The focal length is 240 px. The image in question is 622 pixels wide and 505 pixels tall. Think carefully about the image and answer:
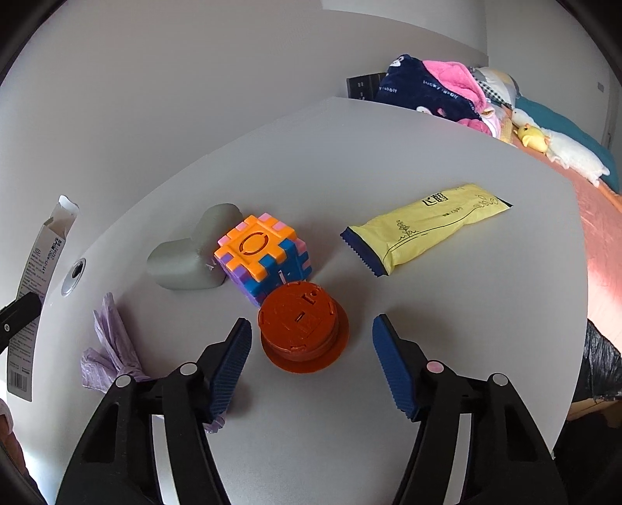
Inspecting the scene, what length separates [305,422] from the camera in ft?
0.33

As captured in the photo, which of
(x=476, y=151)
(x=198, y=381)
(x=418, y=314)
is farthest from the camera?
(x=476, y=151)

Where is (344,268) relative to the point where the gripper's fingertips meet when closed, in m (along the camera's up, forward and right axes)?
(0.032, 0.025, 0.020)

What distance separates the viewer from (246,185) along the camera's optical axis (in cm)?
23.8

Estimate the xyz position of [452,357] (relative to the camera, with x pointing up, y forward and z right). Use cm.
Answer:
(-5.2, 10.6, 7.7)

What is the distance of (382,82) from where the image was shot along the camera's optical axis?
0.44 meters

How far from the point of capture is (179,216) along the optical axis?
0.743 ft

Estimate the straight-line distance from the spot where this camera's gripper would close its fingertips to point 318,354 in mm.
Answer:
28

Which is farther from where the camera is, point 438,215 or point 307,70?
point 307,70

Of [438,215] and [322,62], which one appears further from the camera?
[322,62]

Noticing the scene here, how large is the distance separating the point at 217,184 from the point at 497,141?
405 mm

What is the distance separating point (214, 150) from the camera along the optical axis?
1.085ft

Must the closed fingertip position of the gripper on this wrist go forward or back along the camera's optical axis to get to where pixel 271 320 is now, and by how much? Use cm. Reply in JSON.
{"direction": "back", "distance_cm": 2.5}

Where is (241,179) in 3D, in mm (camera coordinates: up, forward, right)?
(92, 249, -78)

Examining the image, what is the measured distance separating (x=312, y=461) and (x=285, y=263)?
104 millimetres

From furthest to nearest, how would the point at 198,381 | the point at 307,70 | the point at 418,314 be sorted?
the point at 307,70, the point at 418,314, the point at 198,381

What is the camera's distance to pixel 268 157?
27.2 cm

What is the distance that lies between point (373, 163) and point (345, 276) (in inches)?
5.67

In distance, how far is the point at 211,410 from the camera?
0.06 m

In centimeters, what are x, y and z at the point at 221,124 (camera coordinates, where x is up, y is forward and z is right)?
(21.8, 31.5, -14.1)

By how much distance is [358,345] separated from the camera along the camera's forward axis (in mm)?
121

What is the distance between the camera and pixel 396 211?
15.3 cm

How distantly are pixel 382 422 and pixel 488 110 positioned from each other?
827 millimetres

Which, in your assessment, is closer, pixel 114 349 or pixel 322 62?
pixel 114 349

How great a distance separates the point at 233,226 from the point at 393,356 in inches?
5.16

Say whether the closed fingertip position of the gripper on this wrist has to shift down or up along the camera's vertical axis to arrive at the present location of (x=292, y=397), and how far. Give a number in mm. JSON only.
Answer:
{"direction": "down", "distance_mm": 34}

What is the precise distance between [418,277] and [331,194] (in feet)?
0.35
